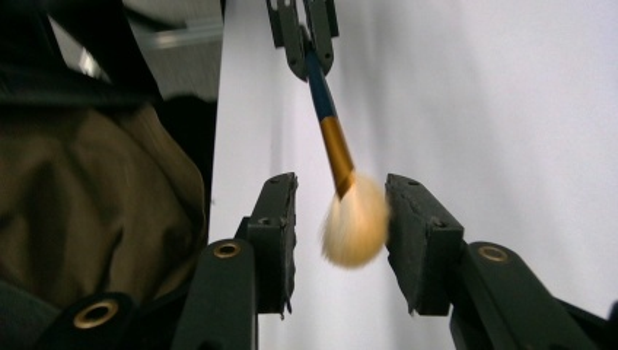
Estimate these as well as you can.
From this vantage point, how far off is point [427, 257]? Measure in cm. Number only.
7.4
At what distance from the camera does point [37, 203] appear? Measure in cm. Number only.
25.4
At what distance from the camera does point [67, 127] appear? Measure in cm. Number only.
31.3
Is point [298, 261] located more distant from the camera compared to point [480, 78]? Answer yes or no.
no
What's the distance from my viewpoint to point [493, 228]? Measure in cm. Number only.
19.2
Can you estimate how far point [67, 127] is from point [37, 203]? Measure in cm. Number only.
9.4
